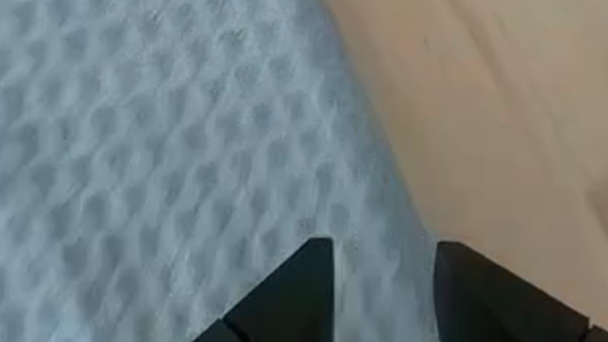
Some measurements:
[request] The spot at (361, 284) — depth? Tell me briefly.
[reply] 11.2 centimetres or so.
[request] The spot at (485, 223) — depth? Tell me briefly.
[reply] 11.9 centimetres or so.
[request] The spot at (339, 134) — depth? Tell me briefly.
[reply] 11.6 centimetres or so.
